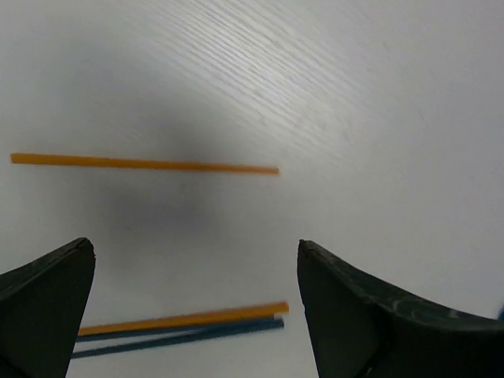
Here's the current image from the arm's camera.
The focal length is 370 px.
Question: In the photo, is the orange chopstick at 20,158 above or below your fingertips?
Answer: above

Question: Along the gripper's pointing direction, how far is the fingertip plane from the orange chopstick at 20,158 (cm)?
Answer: ~10.9 centimeters

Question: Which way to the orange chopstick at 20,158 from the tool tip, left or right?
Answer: left

